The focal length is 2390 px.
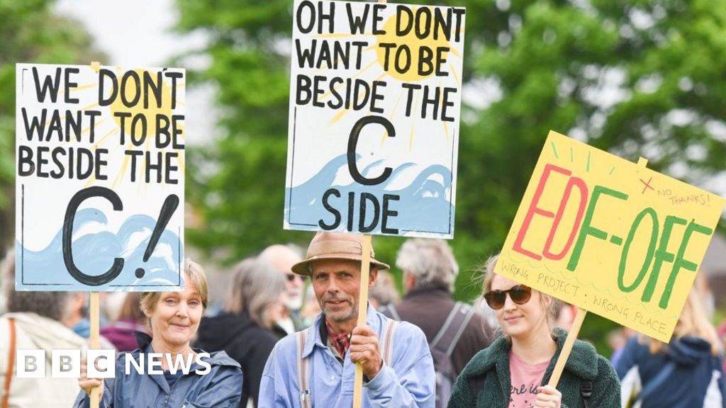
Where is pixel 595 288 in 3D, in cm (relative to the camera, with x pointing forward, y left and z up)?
(966, -94, -34)

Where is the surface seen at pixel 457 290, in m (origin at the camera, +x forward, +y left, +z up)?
(40.28, -1.59, -1.46)

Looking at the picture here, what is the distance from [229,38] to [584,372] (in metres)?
42.6

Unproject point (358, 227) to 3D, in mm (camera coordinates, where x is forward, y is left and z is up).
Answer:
(9883, 19, -95)

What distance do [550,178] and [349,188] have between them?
2.80 ft

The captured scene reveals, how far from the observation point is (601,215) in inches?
381

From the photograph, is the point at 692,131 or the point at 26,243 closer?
the point at 26,243

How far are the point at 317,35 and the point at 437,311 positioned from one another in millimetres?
4626

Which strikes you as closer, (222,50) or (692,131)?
(692,131)

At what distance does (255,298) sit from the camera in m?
14.4

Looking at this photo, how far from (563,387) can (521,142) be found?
32.4m

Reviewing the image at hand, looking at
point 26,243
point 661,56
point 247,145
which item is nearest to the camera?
point 26,243

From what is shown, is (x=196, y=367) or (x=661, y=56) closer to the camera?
(x=196, y=367)

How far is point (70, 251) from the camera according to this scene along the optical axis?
1005cm

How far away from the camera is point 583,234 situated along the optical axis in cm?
969

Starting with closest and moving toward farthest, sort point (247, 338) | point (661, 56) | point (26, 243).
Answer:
point (26, 243), point (247, 338), point (661, 56)

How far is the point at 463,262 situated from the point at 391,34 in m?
29.6

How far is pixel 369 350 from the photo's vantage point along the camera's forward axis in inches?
364

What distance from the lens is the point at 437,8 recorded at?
10070mm

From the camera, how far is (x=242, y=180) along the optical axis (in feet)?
162

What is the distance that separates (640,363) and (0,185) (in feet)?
124

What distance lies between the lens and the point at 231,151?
47.9 m

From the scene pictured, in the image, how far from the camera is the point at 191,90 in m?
52.6
